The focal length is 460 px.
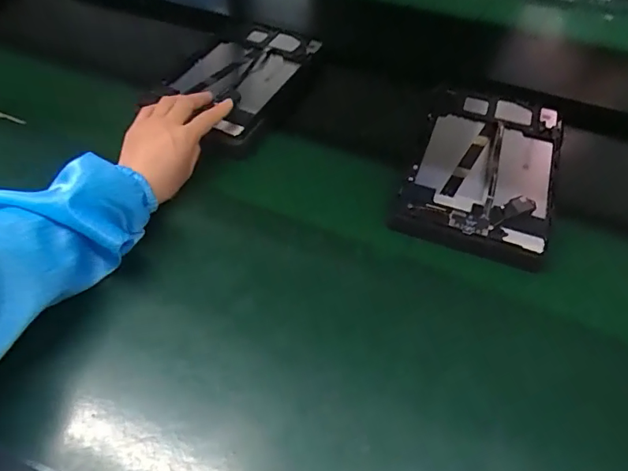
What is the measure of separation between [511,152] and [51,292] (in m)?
0.465

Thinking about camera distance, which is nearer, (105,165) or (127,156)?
(105,165)

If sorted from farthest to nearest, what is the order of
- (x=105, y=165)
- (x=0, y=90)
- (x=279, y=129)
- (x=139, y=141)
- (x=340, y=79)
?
(x=0, y=90)
(x=340, y=79)
(x=279, y=129)
(x=139, y=141)
(x=105, y=165)

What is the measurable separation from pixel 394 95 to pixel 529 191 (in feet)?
1.040

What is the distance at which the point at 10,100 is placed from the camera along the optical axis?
0.846 metres

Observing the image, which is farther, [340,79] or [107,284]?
[340,79]

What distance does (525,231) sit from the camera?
43.4 centimetres

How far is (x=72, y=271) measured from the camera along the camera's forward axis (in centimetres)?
37.5

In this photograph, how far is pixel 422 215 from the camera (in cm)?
44.5

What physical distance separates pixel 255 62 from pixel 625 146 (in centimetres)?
50.3

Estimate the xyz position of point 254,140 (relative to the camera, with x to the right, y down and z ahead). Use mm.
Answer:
(-72, -114, 551)

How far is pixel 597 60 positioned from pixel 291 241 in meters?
0.945

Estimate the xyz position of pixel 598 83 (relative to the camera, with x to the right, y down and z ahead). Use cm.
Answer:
(65.7, -35.2, 106.0)

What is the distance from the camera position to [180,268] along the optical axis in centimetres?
43.3

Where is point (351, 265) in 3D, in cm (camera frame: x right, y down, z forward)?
(3.5, 2.9, 43.7)

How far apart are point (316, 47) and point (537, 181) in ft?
1.177

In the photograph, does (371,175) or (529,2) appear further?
(529,2)

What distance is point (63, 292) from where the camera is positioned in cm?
37.4

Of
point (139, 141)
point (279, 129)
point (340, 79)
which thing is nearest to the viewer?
point (139, 141)

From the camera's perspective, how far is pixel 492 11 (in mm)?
876

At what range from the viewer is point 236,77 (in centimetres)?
60.6

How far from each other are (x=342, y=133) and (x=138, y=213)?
0.357m

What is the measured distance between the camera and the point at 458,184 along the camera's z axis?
18.68 inches
